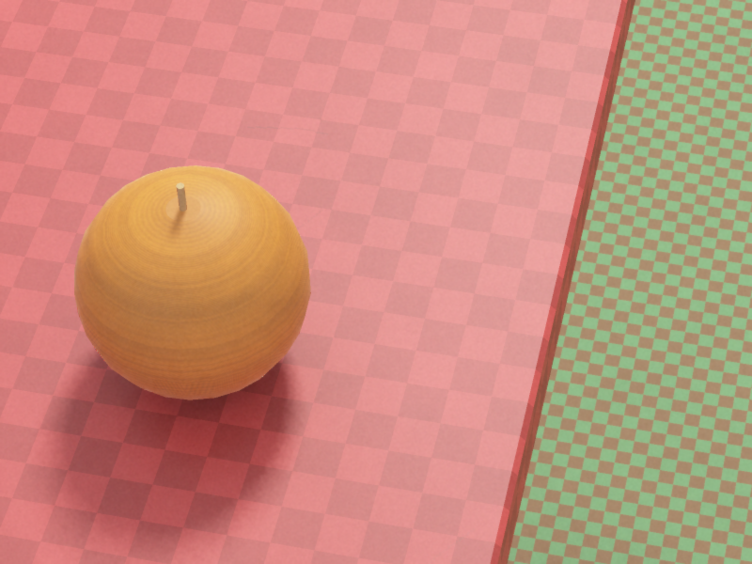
Guess how far the spot at pixel x=121, y=352 is from the lens.
A. 62 in B. 14 in C. 7 in D. 29 in
Answer: D. 29 in
please estimate depth for the spot at pixel x=708, y=389
A. 72 in B. 39 in
Answer: A. 72 in
closer to camera: the spot at pixel x=176, y=128 or the spot at pixel x=208, y=186?
A. the spot at pixel x=208, y=186 B. the spot at pixel x=176, y=128
Answer: A. the spot at pixel x=208, y=186
Say how far the spot at pixel x=678, y=419 is from the spot at pixel x=176, y=128.
A. 86 in B. 39 in
Answer: B. 39 in
What's the range from the camera to the spot at pixel x=197, y=177?
A. 20 in B. 9 in C. 30 in D. 13 in
Answer: C. 30 in
how far is the spot at pixel x=121, y=352 from the spot at pixel x=208, y=186 in real life
A. 2 in B. 5 in
Answer: A. 2 in
What depth would a depth sensor at the camera report for the spot at pixel x=159, y=321?
A. 29 in B. 17 in
Answer: A. 29 in
Let me know the depth of the spot at pixel x=678, y=419.
A. 71 in B. 104 in
Answer: A. 71 in
